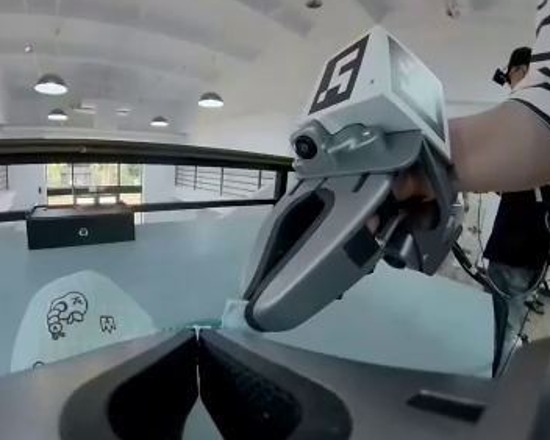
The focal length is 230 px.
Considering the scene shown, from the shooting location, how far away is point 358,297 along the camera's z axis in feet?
1.322

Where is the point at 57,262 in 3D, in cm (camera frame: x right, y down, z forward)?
(-38.8, 8.5, 30.6)

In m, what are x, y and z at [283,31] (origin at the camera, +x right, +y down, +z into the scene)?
(0.402, -3.691, 4.072)

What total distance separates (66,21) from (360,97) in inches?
197.96

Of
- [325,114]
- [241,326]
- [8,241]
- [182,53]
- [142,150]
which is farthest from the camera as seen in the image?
[182,53]

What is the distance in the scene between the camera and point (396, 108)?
0.121m

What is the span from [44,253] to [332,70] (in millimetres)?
553

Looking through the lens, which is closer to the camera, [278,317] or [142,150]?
[278,317]

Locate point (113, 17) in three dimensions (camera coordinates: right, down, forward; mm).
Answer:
(-2424, -3511, 2571)

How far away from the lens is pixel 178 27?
131.26 inches

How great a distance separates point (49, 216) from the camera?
0.349 metres

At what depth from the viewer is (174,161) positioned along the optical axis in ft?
2.631

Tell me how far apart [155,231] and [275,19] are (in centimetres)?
480.6

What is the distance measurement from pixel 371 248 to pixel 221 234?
55.7 centimetres

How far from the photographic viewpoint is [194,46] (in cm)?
392.0

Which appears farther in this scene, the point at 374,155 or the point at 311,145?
the point at 311,145

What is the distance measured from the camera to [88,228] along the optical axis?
0.408 meters

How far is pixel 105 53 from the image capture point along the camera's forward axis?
3.165m

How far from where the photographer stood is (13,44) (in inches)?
72.14

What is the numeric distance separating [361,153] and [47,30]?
524.1cm

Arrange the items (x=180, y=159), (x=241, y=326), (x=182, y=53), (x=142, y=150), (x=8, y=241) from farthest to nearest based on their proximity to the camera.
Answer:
(x=182, y=53) → (x=180, y=159) → (x=142, y=150) → (x=8, y=241) → (x=241, y=326)

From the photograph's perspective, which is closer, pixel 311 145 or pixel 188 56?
pixel 311 145

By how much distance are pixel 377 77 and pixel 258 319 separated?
5.69 inches
